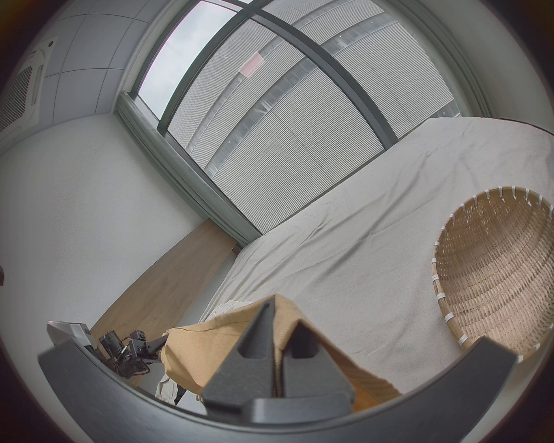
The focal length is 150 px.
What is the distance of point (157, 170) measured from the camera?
1.290m

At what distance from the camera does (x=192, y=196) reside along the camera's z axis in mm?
1316

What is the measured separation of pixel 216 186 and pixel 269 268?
41.40 inches

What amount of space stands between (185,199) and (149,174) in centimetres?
48.3

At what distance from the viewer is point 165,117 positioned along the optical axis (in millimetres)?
1130

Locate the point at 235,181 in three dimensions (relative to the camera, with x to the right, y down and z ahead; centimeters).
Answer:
(-37.6, -37.8, 134.2)

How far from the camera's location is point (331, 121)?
936 millimetres

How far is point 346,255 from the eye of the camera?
42.7 centimetres

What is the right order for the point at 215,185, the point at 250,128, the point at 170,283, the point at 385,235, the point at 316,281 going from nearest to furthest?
the point at 385,235 < the point at 316,281 < the point at 170,283 < the point at 250,128 < the point at 215,185

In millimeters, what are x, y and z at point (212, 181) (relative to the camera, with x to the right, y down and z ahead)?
(-635, -406, 1402)

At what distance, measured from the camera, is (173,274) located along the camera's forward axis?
3.017ft

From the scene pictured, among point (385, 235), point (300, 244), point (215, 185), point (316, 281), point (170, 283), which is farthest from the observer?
point (215, 185)

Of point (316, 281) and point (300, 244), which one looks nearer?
point (316, 281)

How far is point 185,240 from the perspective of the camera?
113.7 centimetres

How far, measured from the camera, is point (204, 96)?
102.3cm

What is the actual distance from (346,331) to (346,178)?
108.1 centimetres

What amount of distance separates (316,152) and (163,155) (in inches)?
55.48

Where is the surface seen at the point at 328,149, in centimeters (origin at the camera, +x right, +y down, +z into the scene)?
(39.7, -55.0, 102.9)

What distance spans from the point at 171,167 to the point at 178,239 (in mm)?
689

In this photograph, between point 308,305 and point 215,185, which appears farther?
point 215,185

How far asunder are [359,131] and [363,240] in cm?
94.5

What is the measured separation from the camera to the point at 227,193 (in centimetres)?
142.0

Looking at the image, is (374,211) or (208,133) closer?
(374,211)
